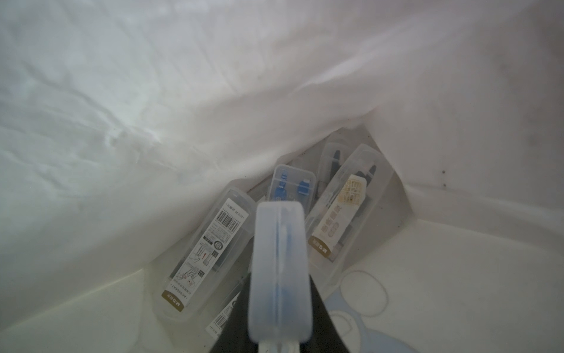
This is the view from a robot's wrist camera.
the surface at 216,197 depth value ... 20 cm.
the surface at 67,113 camera range ... 6 cm.
the surface at 267,185 depth estimate ... 22 cm.
distance camera to the surface at 331,210 ... 19 cm.
